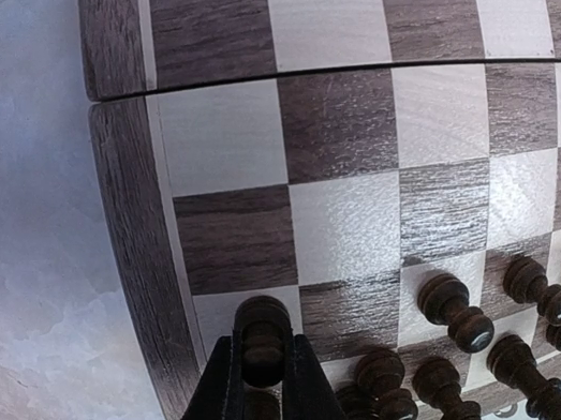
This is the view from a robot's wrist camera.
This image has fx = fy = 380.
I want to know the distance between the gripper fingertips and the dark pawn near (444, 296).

5.5 cm

